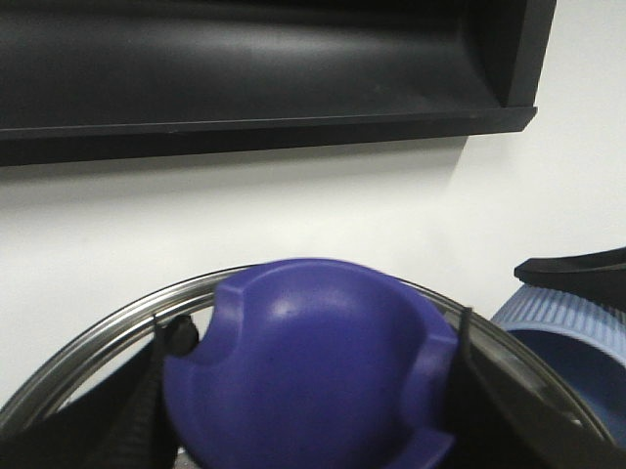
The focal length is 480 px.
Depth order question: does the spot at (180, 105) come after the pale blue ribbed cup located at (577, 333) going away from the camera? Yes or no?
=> Yes
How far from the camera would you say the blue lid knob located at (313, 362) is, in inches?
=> 4.2 in
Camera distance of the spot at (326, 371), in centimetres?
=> 10.5 cm
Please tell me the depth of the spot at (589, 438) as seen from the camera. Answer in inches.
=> 2.7 in
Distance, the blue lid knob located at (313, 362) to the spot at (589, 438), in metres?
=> 0.054 m
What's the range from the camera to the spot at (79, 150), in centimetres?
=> 29.1 cm
